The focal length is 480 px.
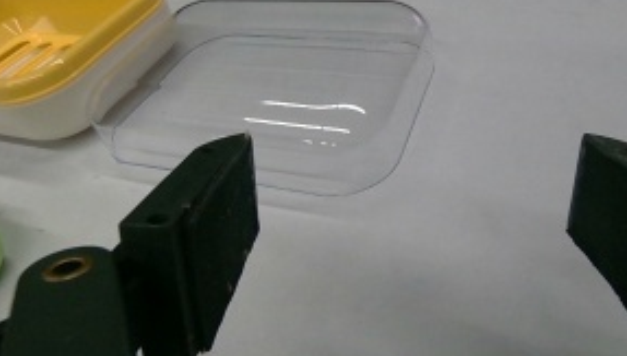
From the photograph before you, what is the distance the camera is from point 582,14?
0.202m

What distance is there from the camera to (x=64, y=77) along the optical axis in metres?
0.200

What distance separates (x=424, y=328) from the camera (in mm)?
127

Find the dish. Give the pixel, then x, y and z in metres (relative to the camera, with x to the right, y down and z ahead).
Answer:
(31, 49), at (-0.155, -0.073, 0.280)

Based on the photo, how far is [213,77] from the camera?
232mm

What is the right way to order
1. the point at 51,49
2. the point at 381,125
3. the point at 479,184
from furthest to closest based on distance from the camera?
the point at 51,49, the point at 381,125, the point at 479,184

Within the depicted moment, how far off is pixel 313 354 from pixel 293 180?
0.064 m

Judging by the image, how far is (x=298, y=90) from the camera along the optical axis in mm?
210

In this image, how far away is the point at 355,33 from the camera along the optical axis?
230 mm

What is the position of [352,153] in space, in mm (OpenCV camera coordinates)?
(15, -9, 176)

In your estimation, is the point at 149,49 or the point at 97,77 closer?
the point at 97,77

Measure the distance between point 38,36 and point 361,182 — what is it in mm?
227

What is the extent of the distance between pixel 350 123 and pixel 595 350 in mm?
113

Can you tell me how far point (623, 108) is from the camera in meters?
0.159

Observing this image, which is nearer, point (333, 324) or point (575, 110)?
point (333, 324)

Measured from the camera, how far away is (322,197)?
166 millimetres

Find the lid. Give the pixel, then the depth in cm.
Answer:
(282,90), 21.2 cm

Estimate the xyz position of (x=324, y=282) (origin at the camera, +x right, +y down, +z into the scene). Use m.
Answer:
(0.004, 0.031, 0.144)

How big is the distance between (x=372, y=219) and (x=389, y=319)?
3.5 cm
